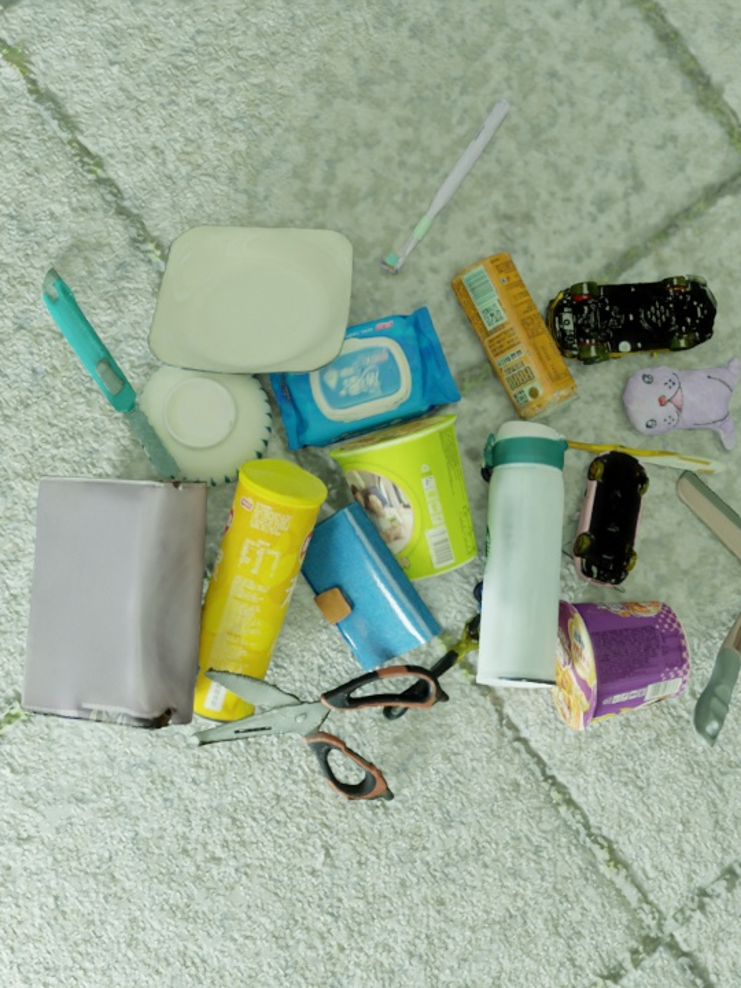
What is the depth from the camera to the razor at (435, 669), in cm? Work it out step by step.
Edge pixels: (480, 614), (383, 715)
Physical span across the line of sight ≈ 12.2 cm
Apparent span = sqrt((480 - 383)^2 + (715 - 614)^2) = 140 px
Focal length ≈ 1260 px
Depth = focal length * physical span / apparent span = 1260 * 12.2 / 140 = 109.8 cm
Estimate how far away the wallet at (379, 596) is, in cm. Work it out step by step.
Edge pixels: (318, 522), (404, 654)
Physical span across the line of sight ≈ 13.3 cm
Apparent span = sqrt((404 - 318)^2 + (654 - 522)^2) = 158 px
Depth = focal length * physical span / apparent span = 1260 * 13.3 / 158 = 106.1 cm
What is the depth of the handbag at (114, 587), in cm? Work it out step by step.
Edge pixels: (114, 479), (114, 723)
Physical span across the line of sight ≈ 19.7 cm
Apparent span = 723 - 479 = 244 px
Depth = focal length * physical span / apparent span = 1260 * 19.7 / 244 = 101.7 cm
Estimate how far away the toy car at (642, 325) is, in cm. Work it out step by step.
Edge pixels: (547, 328), (716, 303)
Physical span across the line of sight ≈ 15.2 cm
Apparent span = sqrt((716 - 547)^2 + (328 - 303)^2) = 171 px
Depth = focal length * physical span / apparent span = 1260 * 15.2 / 171 = 112.0 cm
